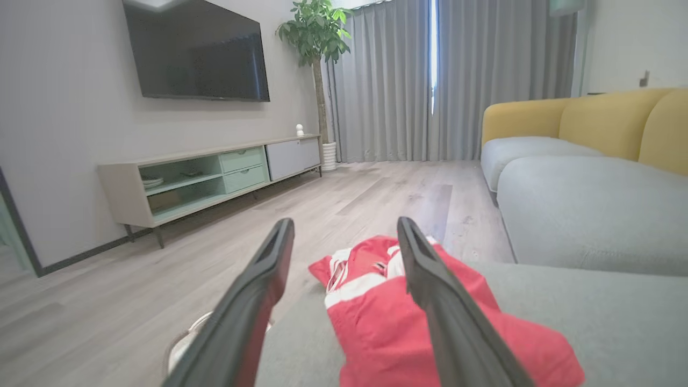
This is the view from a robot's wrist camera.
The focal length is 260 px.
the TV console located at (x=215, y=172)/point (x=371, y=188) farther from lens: Point (x=371, y=188)
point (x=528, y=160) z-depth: 1.27 m
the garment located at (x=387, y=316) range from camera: 0.20 m
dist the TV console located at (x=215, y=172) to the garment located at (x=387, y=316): 1.93 m
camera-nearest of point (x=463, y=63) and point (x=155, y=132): Point (x=155, y=132)
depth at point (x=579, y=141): 1.81 m
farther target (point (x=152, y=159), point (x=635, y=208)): Point (x=152, y=159)
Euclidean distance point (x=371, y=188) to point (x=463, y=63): 2.08 m
